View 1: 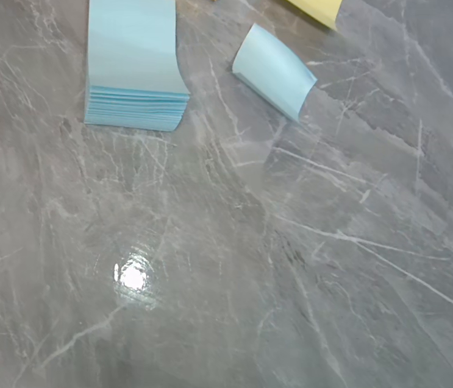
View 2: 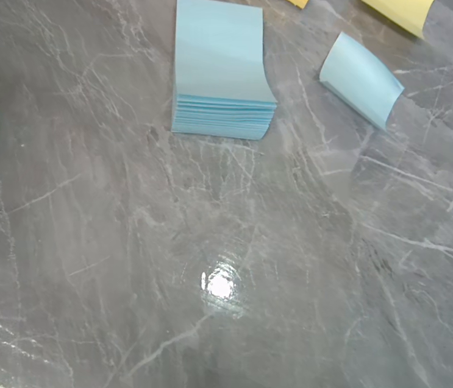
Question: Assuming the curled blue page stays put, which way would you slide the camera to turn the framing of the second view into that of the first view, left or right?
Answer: right

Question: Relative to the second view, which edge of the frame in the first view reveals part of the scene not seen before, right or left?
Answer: right

